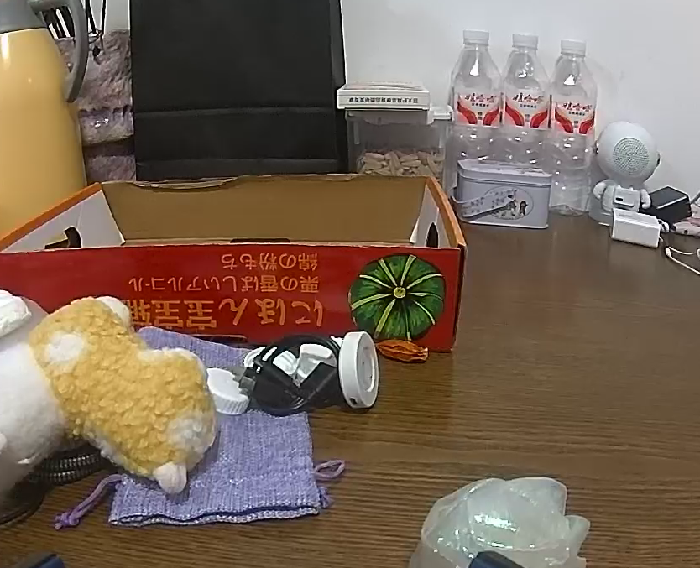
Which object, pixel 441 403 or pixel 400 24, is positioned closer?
pixel 441 403

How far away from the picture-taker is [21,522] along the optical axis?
236 mm

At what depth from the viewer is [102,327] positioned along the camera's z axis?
266mm

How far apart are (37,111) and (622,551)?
2.105ft

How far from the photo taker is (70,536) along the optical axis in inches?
9.08

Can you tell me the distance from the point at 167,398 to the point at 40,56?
1.702ft

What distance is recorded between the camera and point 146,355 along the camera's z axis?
259mm

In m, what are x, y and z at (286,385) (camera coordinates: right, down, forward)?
(-0.033, 0.053, 0.322)

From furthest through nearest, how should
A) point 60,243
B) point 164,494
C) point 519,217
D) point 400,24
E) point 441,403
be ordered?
point 400,24
point 519,217
point 60,243
point 441,403
point 164,494

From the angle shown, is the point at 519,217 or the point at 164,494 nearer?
the point at 164,494

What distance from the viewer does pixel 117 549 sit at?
22.7 centimetres

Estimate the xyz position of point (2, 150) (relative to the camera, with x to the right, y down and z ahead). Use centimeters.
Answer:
(-35.7, -15.6, 58.2)

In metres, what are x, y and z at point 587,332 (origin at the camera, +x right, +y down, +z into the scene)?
(0.174, 0.030, 0.436)

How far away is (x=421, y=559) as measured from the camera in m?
0.185

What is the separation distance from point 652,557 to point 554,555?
0.113m

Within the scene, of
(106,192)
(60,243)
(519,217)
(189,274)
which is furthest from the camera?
(519,217)

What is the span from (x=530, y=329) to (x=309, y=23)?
0.430 m

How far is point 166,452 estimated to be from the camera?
0.241m

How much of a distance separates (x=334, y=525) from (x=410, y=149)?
52.6cm

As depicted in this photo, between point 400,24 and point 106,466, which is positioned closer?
point 106,466

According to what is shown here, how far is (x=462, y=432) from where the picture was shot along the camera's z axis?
314 mm

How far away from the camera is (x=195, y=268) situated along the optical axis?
0.379 meters

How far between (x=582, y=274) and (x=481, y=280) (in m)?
0.108
